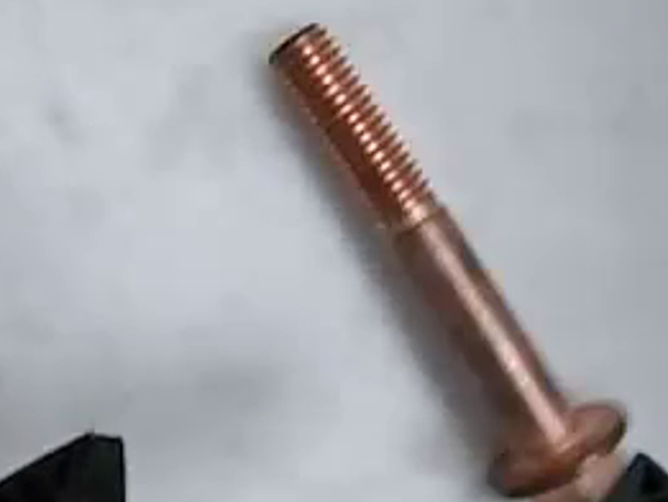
i need the depth for point x=108, y=454
Reply in plain English.

Roughly 0.125 meters.

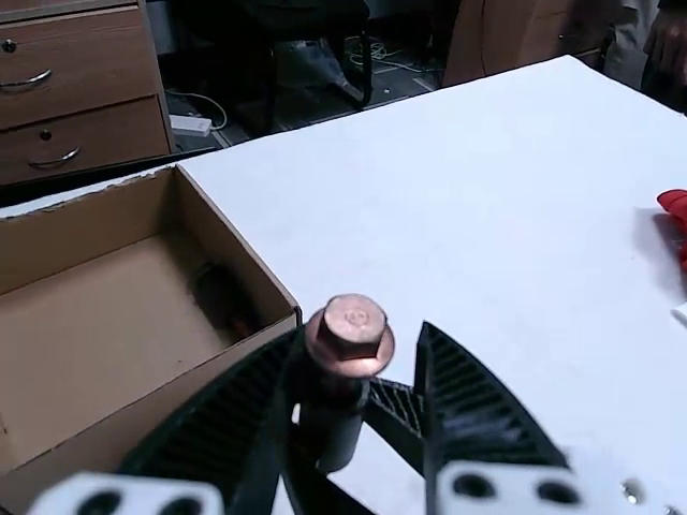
i need the depth for the copper-headed bolt at x=350, y=333
Reply in plain English.

Roughly 0.107 meters.

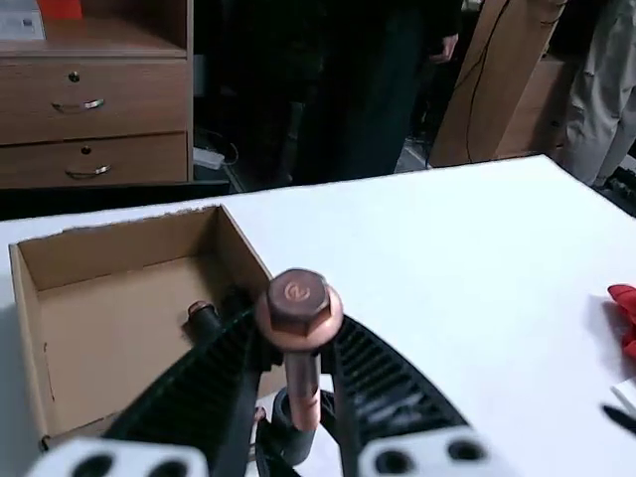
i need the depth for the box at x=119, y=243
Reply in plain English.

Roughly 0.330 meters.

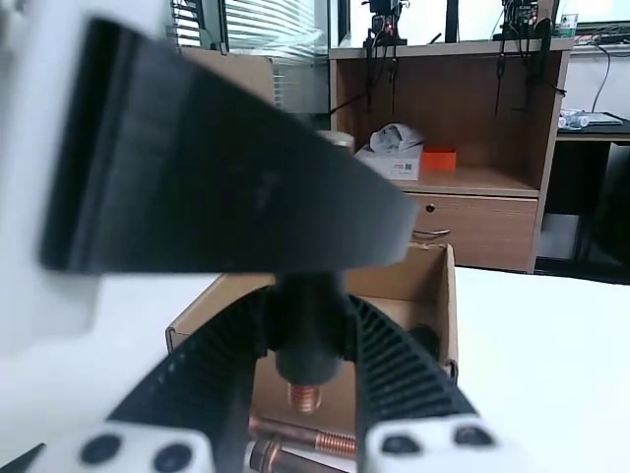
i need the depth for point x=242, y=409
Reply in plain English.

Roughly 0.094 meters.

